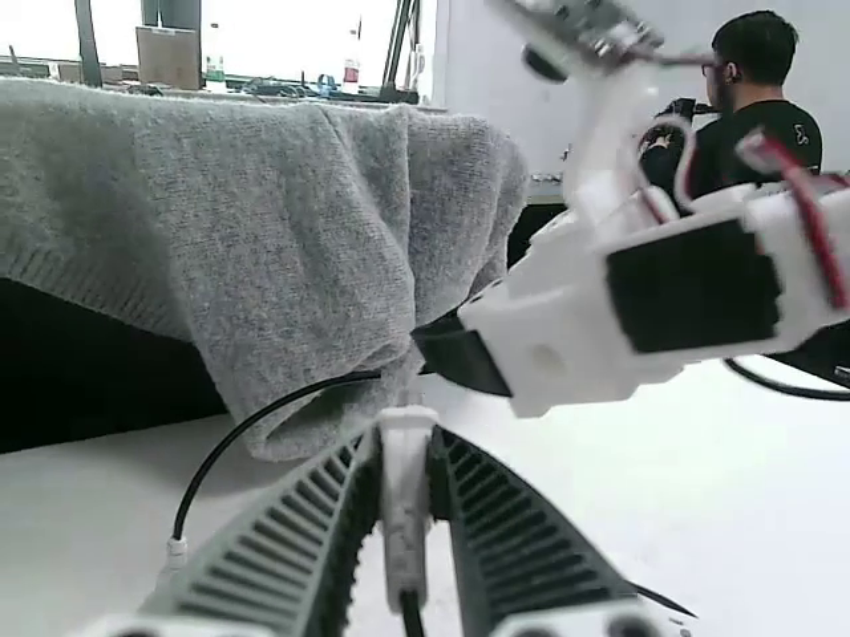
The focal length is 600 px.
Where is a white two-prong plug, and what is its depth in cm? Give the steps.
Position in the image: (403, 531)
Endpoints: (407, 408), (407, 593)
Size in pixels = 593 - 408 = 185 px
Physical size: about 3.7 cm
Distance from the camera = focal length * physical size / size in pixels = 600 * 3.7 / 185 = 12.0 cm
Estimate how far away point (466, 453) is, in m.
0.118
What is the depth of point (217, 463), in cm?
43.3
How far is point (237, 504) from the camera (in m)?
0.391
